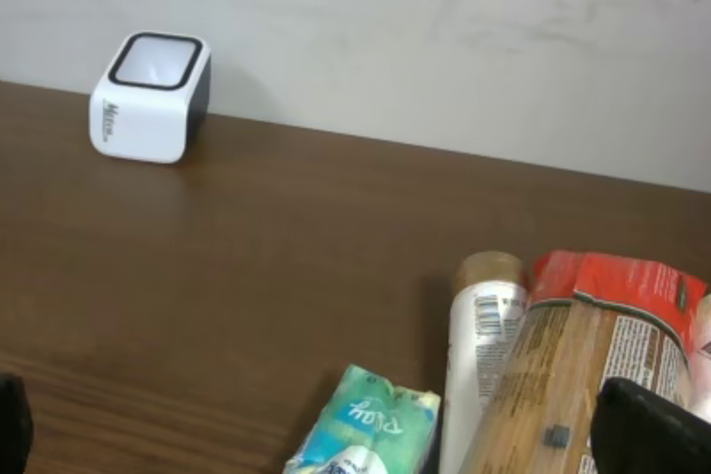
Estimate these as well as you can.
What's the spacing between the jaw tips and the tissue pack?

17.4 cm.

